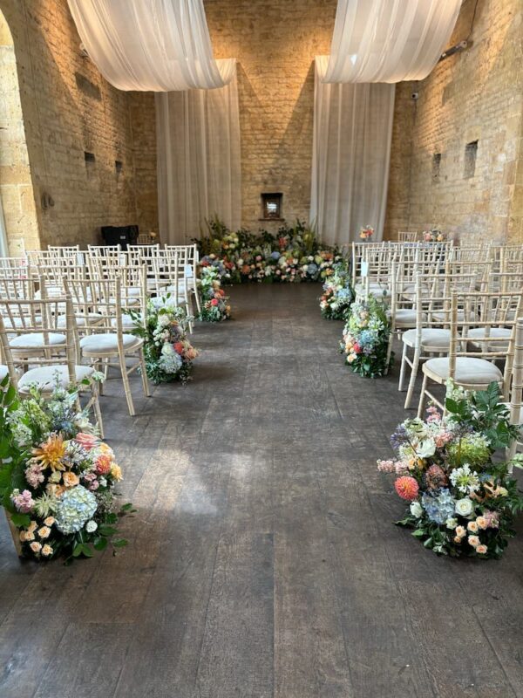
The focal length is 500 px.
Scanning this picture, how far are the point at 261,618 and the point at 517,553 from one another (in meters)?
1.08

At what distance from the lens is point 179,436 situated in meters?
3.13

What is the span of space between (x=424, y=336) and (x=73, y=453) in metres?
2.44

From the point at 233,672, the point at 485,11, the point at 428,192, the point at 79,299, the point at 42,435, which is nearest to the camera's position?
the point at 233,672

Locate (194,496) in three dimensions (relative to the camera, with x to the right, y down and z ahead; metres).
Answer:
(-0.33, 0.72, 2.46)

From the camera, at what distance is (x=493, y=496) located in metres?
2.01

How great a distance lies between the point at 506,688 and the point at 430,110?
10.0 m

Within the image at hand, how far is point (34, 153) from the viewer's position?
6.24 meters

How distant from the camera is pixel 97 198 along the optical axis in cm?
859

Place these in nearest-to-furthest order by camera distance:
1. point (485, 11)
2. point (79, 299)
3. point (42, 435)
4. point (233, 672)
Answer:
point (233, 672), point (42, 435), point (79, 299), point (485, 11)

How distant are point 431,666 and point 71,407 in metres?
1.72

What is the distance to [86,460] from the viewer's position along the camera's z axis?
2.07 m

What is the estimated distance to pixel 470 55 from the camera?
7438mm

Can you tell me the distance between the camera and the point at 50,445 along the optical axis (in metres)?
1.97

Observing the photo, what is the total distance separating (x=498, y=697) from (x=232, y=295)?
735 centimetres

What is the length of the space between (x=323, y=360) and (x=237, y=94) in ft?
26.6

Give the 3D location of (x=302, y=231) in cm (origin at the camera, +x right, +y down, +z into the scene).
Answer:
(87, -253, 1079)

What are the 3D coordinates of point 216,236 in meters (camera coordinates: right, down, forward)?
(-0.96, -2.40, 10.72)

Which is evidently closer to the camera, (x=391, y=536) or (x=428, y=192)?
(x=391, y=536)

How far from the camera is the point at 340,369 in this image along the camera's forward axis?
4402 millimetres

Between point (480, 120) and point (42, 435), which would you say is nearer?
point (42, 435)

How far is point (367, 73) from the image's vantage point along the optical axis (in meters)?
6.95

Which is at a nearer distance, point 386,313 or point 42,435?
point 42,435
